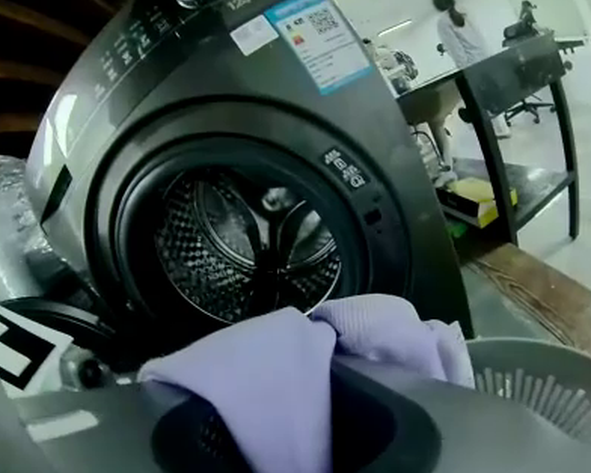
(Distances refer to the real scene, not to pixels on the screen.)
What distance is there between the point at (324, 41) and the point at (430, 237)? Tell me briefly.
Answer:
Best guess: 0.249 meters.
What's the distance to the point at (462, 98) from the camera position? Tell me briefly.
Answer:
0.454 meters, roughly.
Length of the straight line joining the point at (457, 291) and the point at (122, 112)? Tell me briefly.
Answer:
0.502 meters or so.
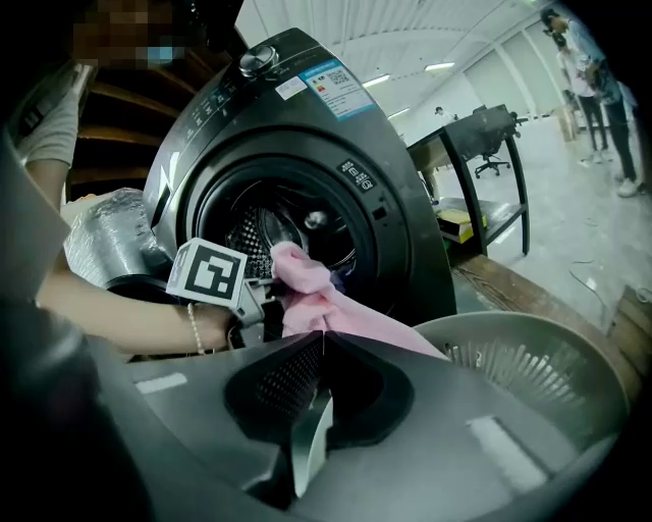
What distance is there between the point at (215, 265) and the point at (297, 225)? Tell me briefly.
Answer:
Best guess: 0.571 meters.
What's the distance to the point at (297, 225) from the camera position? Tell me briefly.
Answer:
0.693 meters, roughly.
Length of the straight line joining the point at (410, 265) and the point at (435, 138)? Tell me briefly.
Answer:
0.596 meters or so.
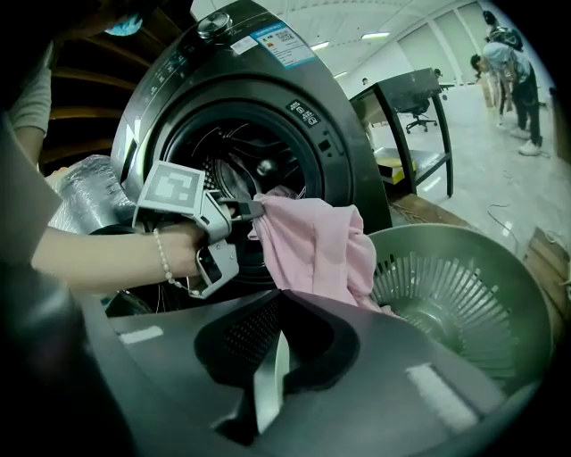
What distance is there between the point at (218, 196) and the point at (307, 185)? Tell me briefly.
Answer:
Best guess: 0.165 meters.
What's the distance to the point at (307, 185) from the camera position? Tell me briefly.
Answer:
0.255 meters, roughly.
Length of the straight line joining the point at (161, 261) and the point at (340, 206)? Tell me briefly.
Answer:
0.303 meters or so.
